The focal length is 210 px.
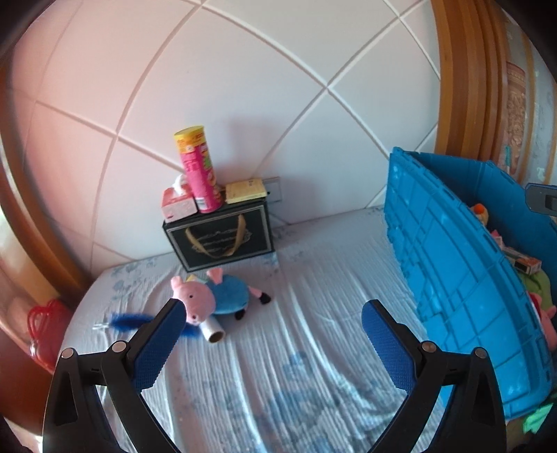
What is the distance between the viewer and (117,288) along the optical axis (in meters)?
0.589

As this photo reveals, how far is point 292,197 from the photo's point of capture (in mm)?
679

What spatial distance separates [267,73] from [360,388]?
74.5 cm

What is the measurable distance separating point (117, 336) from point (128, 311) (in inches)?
3.59

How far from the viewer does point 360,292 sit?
49.9cm

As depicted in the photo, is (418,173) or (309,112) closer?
(418,173)

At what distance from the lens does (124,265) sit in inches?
26.66

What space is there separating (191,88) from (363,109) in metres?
0.492

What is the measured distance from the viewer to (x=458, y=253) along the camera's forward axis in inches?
9.09

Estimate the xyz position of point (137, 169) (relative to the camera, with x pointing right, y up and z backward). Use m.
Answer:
(-0.397, 0.197, -0.510)

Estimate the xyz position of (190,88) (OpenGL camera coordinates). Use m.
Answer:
(-0.212, 0.375, -0.413)

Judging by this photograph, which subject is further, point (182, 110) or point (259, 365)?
point (182, 110)

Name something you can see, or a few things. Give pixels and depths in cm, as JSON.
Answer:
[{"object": "yellow box", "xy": [245, 190], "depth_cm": 55.4}, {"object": "small white roll", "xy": [216, 331], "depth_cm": 42.3}, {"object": "blue crate", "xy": [453, 261], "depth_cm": 24.4}, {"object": "tissue box", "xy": [178, 206], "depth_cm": 48.5}, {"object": "blue feather toy", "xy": [129, 319], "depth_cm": 46.0}, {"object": "black gift box", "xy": [219, 240], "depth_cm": 56.7}]

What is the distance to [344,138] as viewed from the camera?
58.2 cm

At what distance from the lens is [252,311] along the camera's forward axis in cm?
49.8

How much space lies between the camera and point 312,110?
515 millimetres

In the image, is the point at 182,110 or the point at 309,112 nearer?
the point at 182,110

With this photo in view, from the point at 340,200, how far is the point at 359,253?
21.8 centimetres
